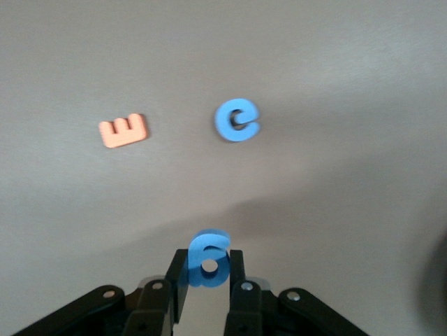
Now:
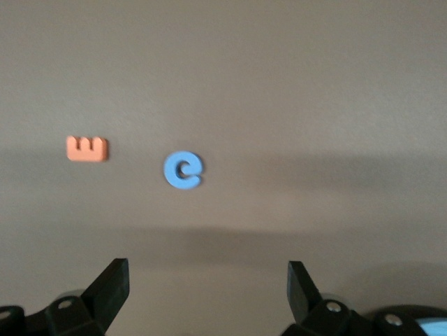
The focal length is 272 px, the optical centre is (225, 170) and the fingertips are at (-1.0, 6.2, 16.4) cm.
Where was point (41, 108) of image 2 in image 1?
[60, 102]
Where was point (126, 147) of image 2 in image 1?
[167, 114]
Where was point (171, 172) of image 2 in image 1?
[225, 127]
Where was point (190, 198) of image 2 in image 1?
[252, 150]
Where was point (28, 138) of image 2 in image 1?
[56, 140]
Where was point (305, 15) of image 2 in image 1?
out of view
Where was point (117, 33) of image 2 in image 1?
out of view
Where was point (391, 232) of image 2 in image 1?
out of view
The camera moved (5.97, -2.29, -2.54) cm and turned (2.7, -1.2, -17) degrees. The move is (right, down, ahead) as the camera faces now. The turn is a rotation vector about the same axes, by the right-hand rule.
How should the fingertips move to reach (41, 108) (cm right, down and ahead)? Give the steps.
Match in image 1: (60, 102)
Lens distortion: small
Without the rotation = (60, 102) rotated by (-2.7, 1.2, 17) degrees = (94, 73)
Shift in x = 94 - 41 = 53 px
Pixels from centre = 94 - 225 = -131 px
Depth = (focal length * move right - pixels from centre * move ahead) / shift = (272 * 5.97 - (-131) * (-2.54)) / 53 = (1623.84 - 332.74) / 53 = 1291.1 / 53 = 24.4 cm
Right of the camera ≈ -16.8 cm
Down from the camera ≈ -5.6 cm
Offset = (right, down, depth) - fingertips = (-16.8, -5.6, 24.4) - (-1.0, 6.2, 16.4) = (-15.8, -11.8, 8.0) cm
Between the fingers? no
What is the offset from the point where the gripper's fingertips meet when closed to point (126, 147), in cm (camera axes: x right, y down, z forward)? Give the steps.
Match in image 1: (167, 114)
Lens distortion: small
Without the rotation = (167, 114) rotated by (-2.7, 1.2, 17) degrees = (190, 114)
Shift in x = 190 - 126 = 64 px
Pixels from centre = 190 - 225 = -35 px
Depth = (focal length * move right - pixels from centre * move ahead) / shift = (272 * 5.97 - (-35) * (-2.54)) / 64 = (1623.84 - 88.9) / 64 = 1534.94 / 64 = 24.0 cm
Right of the camera = (x - centre x) * depth / focal length = (126 - 225) * 24.0 / 272 = -8.7 cm
Down from the camera = (y - centre y) * depth / focal length = (147 - 170) * 24.0 / 272 = -2.0 cm
Offset = (right, down, depth) - fingertips = (-8.7, -2.0, 24.0) - (-1.0, 6.2, 16.4) = (-7.7, -8.2, 7.6) cm
Between the fingers? no
